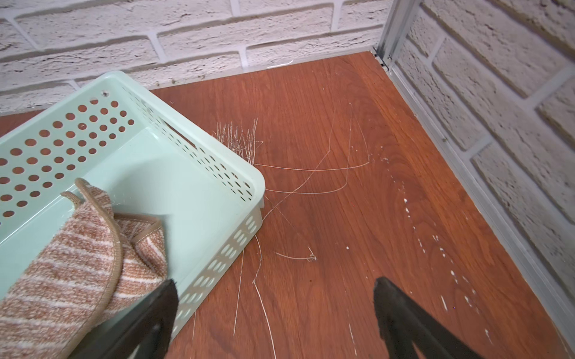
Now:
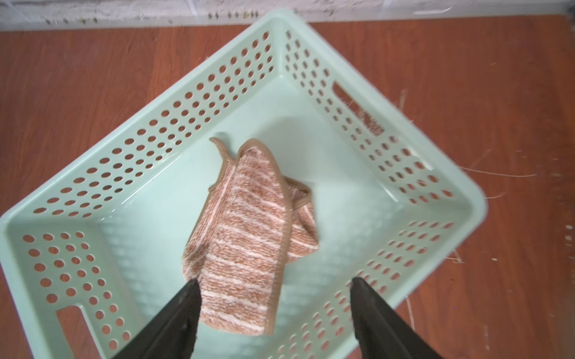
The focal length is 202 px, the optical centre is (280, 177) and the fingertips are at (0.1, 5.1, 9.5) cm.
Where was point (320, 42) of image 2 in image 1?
[146, 92]
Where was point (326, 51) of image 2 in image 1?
[150, 98]
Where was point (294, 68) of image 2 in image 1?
[149, 118]
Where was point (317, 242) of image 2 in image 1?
[160, 274]
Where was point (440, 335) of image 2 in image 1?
[305, 353]
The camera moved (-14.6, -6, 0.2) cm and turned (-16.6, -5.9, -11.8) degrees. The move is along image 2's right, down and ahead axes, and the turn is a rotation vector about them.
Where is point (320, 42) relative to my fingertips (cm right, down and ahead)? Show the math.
In image 1: (146, 92)
Lens distortion: small
Without the rotation = (146, 92) rotated by (16.6, 5.9, 11.8) degrees = (179, -10)
Disparity in x = 179 - 320 = -141 px
Pixels from centre = 179 - 280 = -101 px
Depth = (focal length * move right - pixels from centre * move ahead) / disparity = (202 * (-14.6) - (-101) * 0.2) / (-141) = (-2949.2 - (-20.2)) / (-141) = -2929 / (-141) = 20.8 cm
Right of the camera: about 4.1 cm
Down from the camera: about -13.0 cm
Offset = (right, down, depth) - fingertips = (4.1, -13.0, 20.8) - (0.1, 5.1, 9.5) = (4.0, -18.1, 11.3) cm
Is that point where the fingertips would close? no
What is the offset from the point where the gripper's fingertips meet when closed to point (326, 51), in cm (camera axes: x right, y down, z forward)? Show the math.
In image 1: (150, 98)
Lens distortion: small
Without the rotation = (150, 98) rotated by (16.6, 5.9, 11.8) degrees = (183, -1)
Disparity in x = 183 - 326 = -143 px
Pixels from centre = 183 - 280 = -97 px
Depth = (focal length * move right - pixels from centre * move ahead) / disparity = (202 * (-14.6) - (-97) * 0.2) / (-143) = (-2949.2 - (-19.4)) / (-143) = -2929.8 / (-143) = 20.5 cm
Right of the camera: about 4.7 cm
Down from the camera: about -12.0 cm
Offset = (right, down, depth) - fingertips = (4.7, -12.0, 20.5) - (0.1, 5.1, 9.5) = (4.6, -17.1, 11.0) cm
Is that point where the fingertips would close? no
